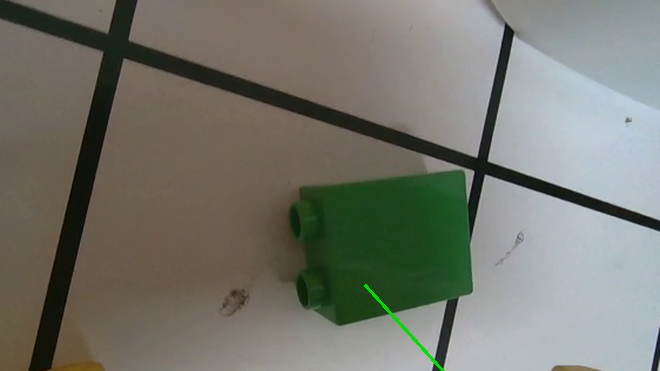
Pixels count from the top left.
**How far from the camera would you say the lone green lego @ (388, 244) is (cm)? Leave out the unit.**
10.7

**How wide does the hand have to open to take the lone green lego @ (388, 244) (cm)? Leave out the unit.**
4.1

